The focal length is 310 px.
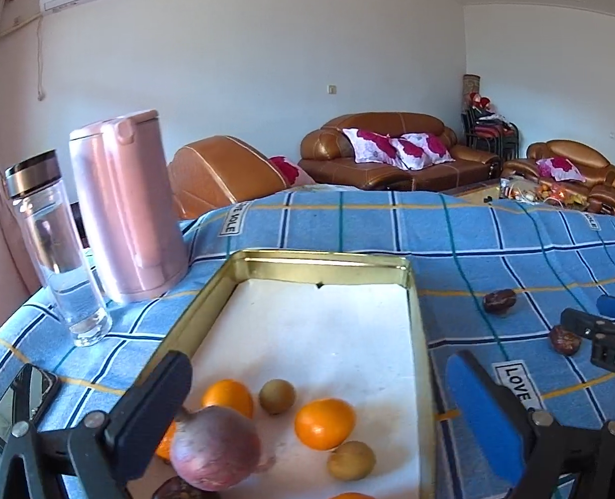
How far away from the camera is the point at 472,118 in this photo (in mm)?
3353

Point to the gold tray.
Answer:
[414, 324]

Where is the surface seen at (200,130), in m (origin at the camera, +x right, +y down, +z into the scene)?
(-0.853, -0.953, 2.210)

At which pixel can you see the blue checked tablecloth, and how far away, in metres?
[477, 233], 0.388 metres

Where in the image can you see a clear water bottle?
(57, 249)

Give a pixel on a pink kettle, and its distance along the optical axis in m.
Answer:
(128, 209), 0.263 m

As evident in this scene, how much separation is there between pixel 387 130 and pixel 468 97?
1821mm

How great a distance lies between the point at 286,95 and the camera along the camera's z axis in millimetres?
2473

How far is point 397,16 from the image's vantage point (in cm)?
268.2

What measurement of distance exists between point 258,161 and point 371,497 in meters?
1.320

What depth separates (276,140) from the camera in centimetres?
259.3

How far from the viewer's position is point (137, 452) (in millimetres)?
60

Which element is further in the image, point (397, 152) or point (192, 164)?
point (397, 152)

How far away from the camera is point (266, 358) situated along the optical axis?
10.02 inches

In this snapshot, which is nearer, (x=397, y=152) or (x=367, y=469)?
(x=367, y=469)

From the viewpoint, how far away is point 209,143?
1363 mm

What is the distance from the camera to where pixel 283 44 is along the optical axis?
2259 mm

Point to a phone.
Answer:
(10, 412)

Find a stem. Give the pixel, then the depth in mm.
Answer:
(215, 448), 122 mm

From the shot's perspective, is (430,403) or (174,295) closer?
(430,403)

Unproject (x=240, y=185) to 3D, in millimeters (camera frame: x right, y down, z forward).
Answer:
(-271, -262, 1214)

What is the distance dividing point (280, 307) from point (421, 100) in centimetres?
380.5

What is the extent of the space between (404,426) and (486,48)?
4891mm
